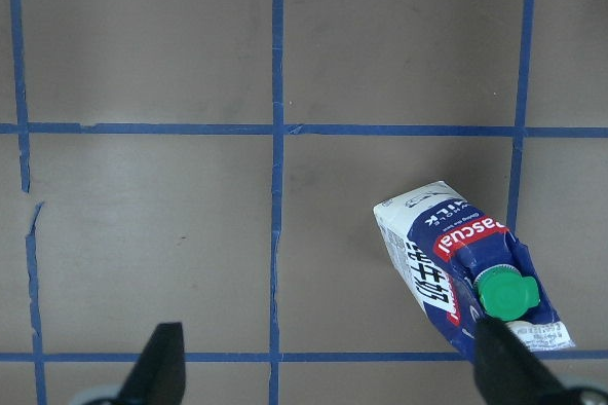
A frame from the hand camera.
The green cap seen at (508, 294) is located 18.1 cm from the end effector's fingertips.
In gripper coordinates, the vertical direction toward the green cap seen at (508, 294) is down.
